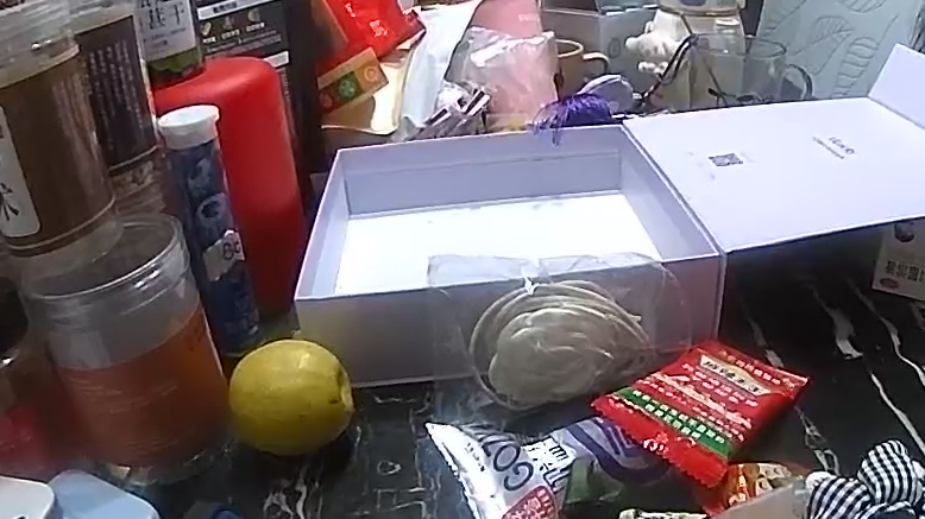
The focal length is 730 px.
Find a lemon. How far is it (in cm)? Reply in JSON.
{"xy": [293, 403], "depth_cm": 31.1}
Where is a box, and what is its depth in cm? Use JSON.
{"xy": [696, 188], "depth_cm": 44.1}
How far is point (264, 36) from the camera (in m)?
0.478
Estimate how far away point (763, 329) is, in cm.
41.8
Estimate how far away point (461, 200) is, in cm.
56.0
